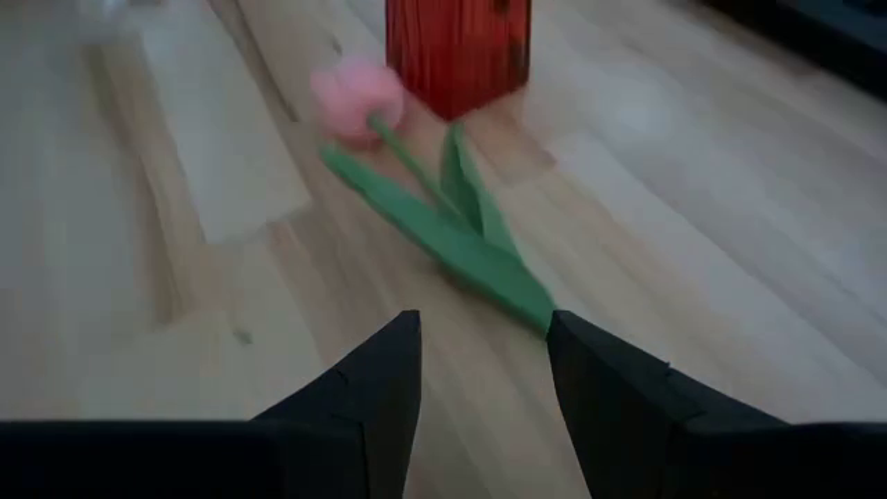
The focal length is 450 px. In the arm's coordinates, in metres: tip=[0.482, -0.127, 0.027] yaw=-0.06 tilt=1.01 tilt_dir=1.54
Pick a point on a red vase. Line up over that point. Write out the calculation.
Red vase: pixel (459, 40)
Spot straight below the gripper: (487, 379)
Gap right in the picture ≈ -0.005 m
Gap up in the picture ≈ 0.122 m
Picture right, in the arm's axes = (cos(yaw), sin(yaw)) = (cos(-0.06), sin(-0.06)) = (0.998, -0.060)
Picture up, in the arm's axes = (-sin(yaw), cos(yaw)) = (0.060, 0.998)
Move = gap right · picture right + gap up · picture up = -0.005 · (0.998, -0.060) + 0.122 · (0.060, 0.998) = (0.002, 0.122) m
New position = tip + move = (0.482, -0.127) + (0.002, 0.122) = (0.484, -0.005) m
Distance to move = √(0.002² + 0.122²) = 0.122 m
Lined up already (within 0.02 m)? 0.122 ≥ 0.02, so no
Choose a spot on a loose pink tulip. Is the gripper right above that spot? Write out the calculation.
Loose pink tulip: pixel (358, 101)
Spot straight below the gripper: (487, 379)
Gap right in the picture ≈ -0.047 m
Gap up in the picture ≈ 0.105 m
Picture right, in the arm's axes = (cos(yaw), sin(yaw)) = (cos(-0.06), sin(-0.06)) = (0.998, -0.060)
Picture up, in the arm's axes = (-sin(yaw), cos(yaw)) = (0.060, 0.998)
Move = gap right · picture right + gap up · picture up = -0.047 · (0.998, -0.060) + 0.105 · (0.060, 0.998) = (-0.041, 0.108) m
New position = tip + move = (0.482, -0.127) + (-0.041, 0.108) = (0.441, -0.019) m
Distance to move = √((-0.041)² + 0.108²) = 0.116 m
Lined up (within 0.02 m)? 0.116 ≥ 0.02, so no
